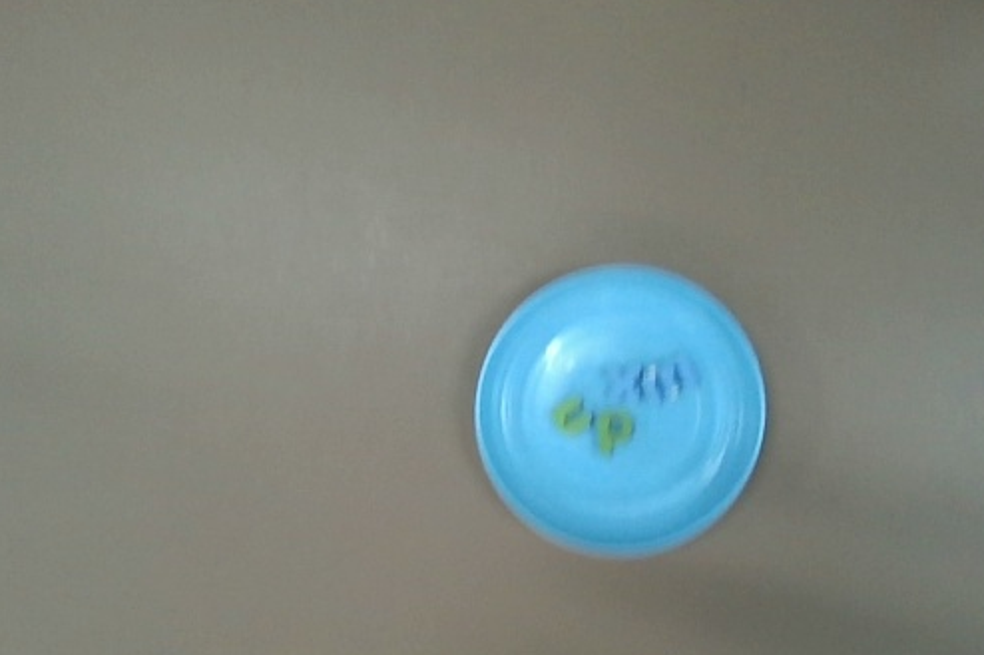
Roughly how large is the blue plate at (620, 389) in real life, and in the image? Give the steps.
Physical size ≈ 20.4 cm
Edges: (621, 265), (621, 556)
Apparent size = 556 − 265 = 291 px
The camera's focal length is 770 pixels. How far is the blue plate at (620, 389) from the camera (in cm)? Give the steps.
Distance = focal length × physical size ÷ apparent size = 770 × 20.4 ÷ 291 = 54.0 cm
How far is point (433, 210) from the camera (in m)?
0.566
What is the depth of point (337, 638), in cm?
60.6
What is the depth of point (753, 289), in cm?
54.3
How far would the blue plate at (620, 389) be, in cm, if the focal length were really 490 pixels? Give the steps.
Distance = focal length × physical size ÷ apparent size = 490 × 20.4 ÷ 291 = 34.4 cm
